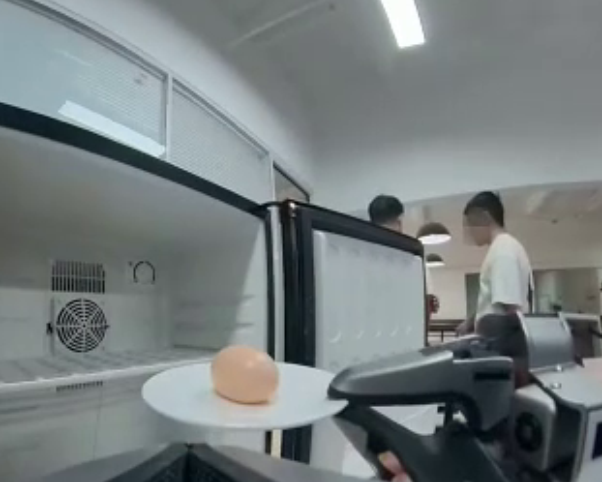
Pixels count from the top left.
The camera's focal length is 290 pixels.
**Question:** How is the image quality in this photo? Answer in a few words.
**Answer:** Slightly soft, with wide-angle distortion

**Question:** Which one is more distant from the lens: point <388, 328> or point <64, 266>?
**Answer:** Point <388, 328>

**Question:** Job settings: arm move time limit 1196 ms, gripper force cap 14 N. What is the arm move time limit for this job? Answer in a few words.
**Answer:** 1196 ms

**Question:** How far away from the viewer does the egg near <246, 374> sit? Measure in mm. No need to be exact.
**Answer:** 185 mm

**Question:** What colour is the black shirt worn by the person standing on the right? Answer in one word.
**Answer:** White

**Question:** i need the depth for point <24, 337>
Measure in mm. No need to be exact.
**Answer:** 244 mm

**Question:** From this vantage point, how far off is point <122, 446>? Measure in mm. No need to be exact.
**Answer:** 330 mm

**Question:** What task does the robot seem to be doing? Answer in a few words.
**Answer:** Moving an egg on a plate at a fridge

